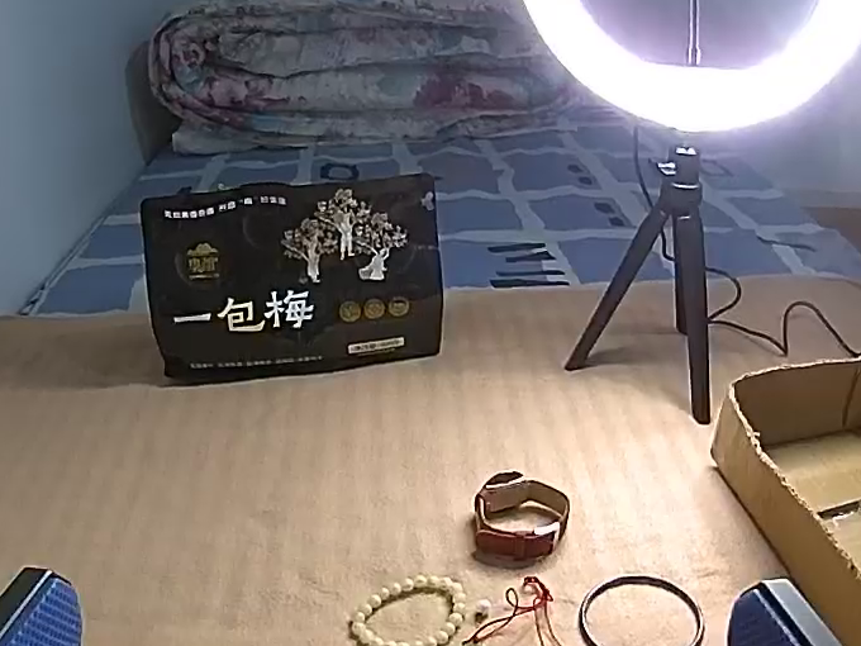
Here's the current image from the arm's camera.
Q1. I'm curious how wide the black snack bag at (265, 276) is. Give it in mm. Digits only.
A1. 150

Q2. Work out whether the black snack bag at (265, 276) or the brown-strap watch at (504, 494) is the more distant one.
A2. black snack bag

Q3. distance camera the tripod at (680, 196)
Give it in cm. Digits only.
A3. 54.1

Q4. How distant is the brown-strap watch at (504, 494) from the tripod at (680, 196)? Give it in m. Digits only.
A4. 0.256

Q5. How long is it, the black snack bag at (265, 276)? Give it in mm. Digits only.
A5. 232

